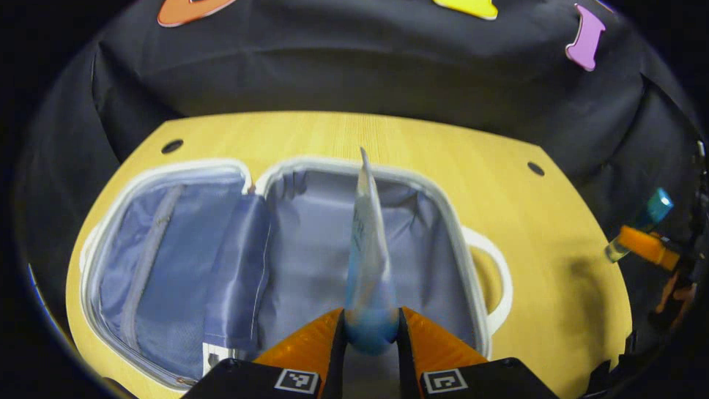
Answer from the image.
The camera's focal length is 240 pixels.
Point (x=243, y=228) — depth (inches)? Roughly 7 in.
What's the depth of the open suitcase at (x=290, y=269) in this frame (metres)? Depth: 0.23 m.
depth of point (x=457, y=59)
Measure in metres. Approximately 0.39 m.
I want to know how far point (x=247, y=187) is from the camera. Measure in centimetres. 23 cm, roughly.
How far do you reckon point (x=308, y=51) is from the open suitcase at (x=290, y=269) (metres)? Just about 0.46 m.
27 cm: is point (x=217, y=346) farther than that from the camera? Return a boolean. False
